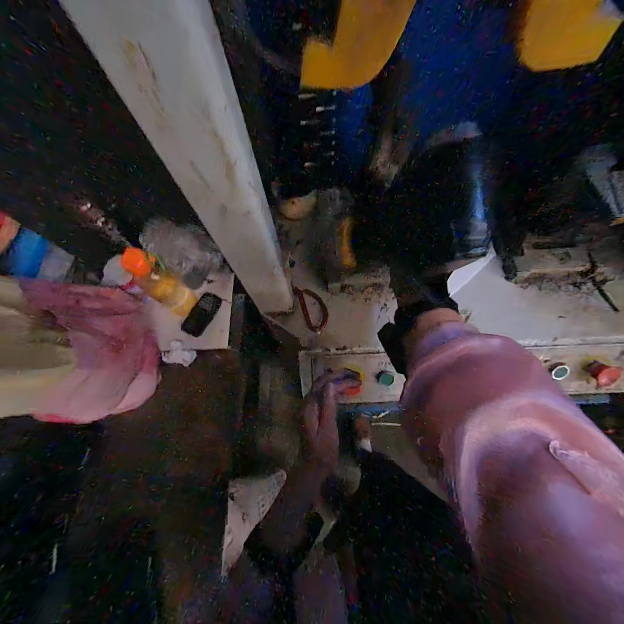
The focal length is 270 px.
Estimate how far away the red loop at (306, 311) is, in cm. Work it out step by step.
Opposite edges: (301, 288), (319, 333)
Physical size across the line of sight ≈ 9.6 cm
Apparent size = √((319 − 301)² + (333 − 288)²) = 48 px
Distance from the camera = focal length × physical size / apparent size = 270 × 9.6 / 48 = 54.0 cm
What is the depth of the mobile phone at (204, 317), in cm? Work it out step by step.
Opposite edges: (215, 294), (188, 334)
Physical size across the line of sight ≈ 12.2 cm
Apparent size = √((215 − 188)² + (334 − 294)²) = 48 px
Distance from the camera = focal length × physical size / apparent size = 270 × 12.2 / 48 = 68.6 cm
